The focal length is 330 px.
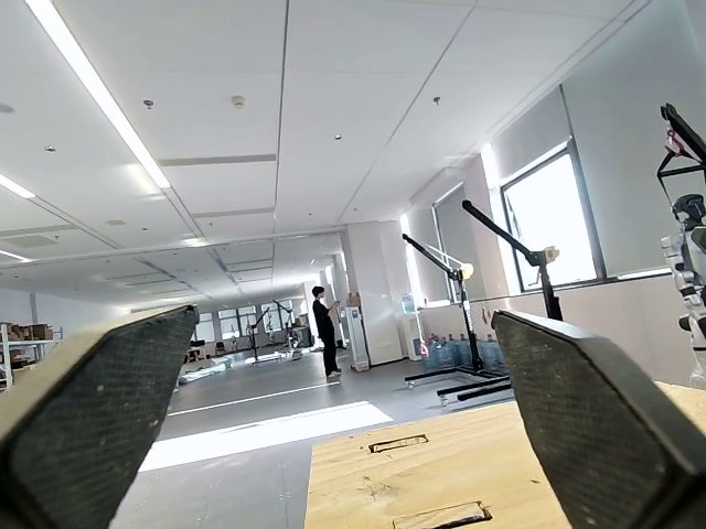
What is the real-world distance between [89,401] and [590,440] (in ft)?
0.283

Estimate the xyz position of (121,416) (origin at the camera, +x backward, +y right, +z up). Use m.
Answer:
(-0.064, -0.044, -0.024)

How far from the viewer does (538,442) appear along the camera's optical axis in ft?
0.248

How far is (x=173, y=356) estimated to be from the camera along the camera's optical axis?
84 millimetres

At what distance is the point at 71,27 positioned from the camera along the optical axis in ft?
5.531

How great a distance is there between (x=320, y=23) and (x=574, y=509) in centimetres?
247.6

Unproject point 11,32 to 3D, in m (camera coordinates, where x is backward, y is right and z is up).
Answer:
(-1.605, -1.723, 1.298)

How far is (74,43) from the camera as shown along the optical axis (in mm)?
1765

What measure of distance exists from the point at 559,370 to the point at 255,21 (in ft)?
7.966

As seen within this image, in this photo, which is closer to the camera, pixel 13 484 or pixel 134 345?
pixel 13 484

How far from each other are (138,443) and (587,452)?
0.283 feet

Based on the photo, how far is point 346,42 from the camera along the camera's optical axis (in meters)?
2.096

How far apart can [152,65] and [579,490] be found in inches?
106.65

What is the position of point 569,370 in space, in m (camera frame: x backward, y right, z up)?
(-0.063, 0.041, -0.016)

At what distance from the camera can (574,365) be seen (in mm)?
62

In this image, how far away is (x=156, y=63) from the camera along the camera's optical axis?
201.7 cm

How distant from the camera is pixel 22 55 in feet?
5.737

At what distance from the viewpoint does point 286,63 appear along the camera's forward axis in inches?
85.80

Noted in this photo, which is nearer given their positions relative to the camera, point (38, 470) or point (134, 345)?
point (38, 470)

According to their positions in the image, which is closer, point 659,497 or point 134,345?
point 659,497

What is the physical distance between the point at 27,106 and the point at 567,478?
124.43 inches
